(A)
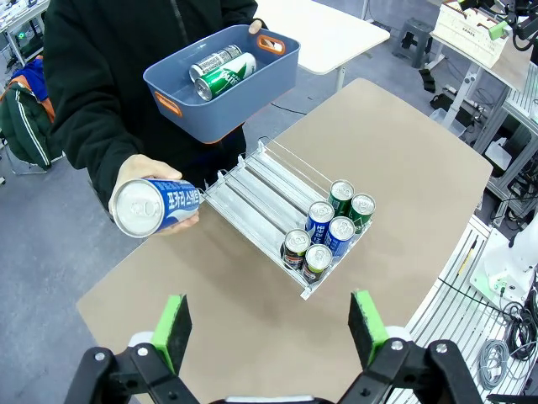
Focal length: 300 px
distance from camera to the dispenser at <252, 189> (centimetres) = 79
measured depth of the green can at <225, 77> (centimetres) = 56
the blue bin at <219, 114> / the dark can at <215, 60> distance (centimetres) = 15
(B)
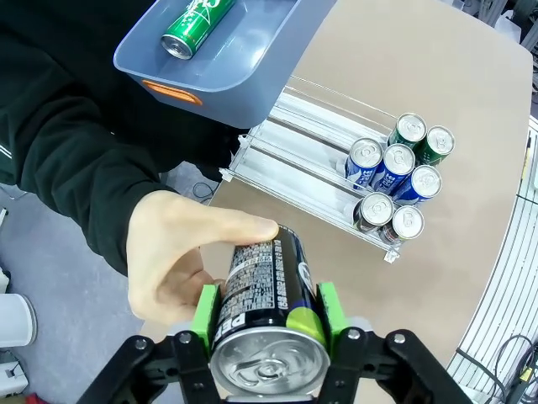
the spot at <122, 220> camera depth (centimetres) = 22
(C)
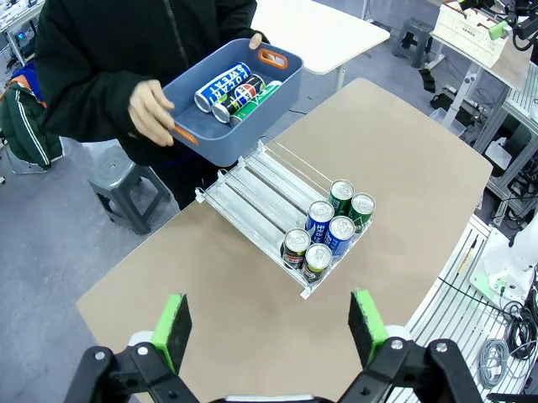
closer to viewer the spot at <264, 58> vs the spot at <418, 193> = spot at <264, 58>
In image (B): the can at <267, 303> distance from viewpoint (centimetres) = 12
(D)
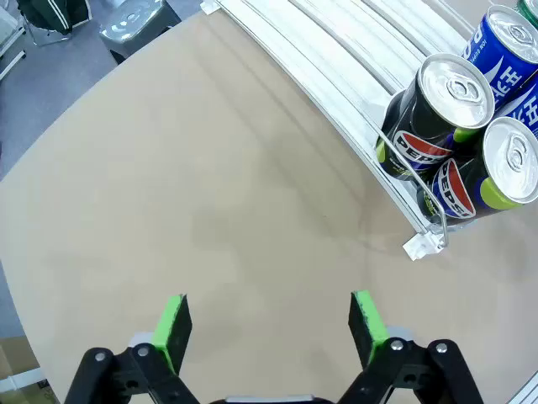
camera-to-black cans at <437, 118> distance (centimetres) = 14
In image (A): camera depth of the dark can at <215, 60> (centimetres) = 57
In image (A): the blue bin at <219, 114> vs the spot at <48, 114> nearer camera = blue bin at <219, 114>
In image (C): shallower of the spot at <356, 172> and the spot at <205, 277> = spot at <205, 277>
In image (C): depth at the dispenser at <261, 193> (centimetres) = 78
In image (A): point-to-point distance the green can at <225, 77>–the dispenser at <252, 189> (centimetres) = 31
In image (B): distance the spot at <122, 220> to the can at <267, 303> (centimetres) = 16
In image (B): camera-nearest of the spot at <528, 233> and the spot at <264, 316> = spot at <264, 316>
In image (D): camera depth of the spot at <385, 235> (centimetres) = 25
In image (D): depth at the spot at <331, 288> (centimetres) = 25
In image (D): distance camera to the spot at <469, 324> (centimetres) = 23
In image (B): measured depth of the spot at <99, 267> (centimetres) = 160
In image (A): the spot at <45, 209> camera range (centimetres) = 179
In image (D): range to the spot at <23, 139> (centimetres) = 142
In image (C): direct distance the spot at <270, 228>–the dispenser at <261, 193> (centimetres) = 10
